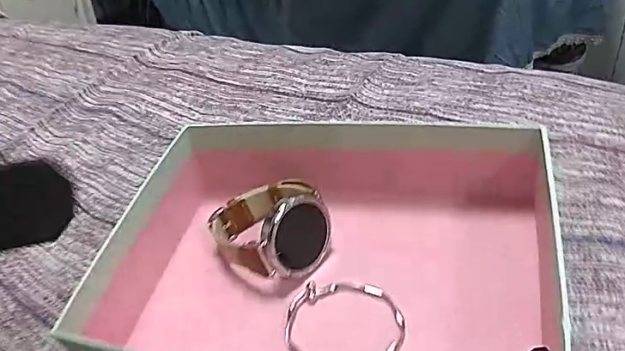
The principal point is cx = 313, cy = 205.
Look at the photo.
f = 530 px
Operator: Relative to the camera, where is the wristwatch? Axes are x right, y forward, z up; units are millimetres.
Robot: (-10, 250, -15)
